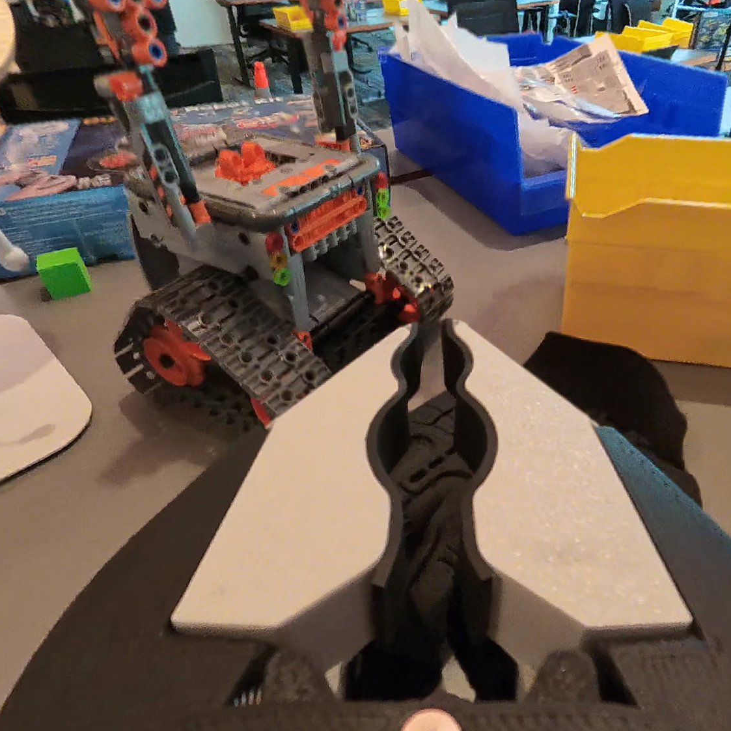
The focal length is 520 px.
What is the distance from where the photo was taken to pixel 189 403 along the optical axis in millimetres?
310

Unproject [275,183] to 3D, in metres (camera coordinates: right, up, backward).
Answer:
(-0.038, 0.081, -0.248)

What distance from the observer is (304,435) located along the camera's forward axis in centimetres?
9.6

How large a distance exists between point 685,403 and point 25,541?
0.330 m

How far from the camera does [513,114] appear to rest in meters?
0.371

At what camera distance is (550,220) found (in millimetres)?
434

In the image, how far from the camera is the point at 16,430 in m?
0.305

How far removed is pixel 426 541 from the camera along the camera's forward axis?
0.649 feet

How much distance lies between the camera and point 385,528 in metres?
0.075

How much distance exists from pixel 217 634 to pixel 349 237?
255mm

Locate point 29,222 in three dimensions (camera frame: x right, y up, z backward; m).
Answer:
(-0.241, 0.103, -0.427)

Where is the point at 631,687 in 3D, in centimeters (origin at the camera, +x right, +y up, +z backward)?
(2.9, -3.5, -5.3)

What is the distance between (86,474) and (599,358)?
268mm

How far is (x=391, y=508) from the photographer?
7.8cm

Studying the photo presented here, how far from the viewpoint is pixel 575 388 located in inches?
10.55
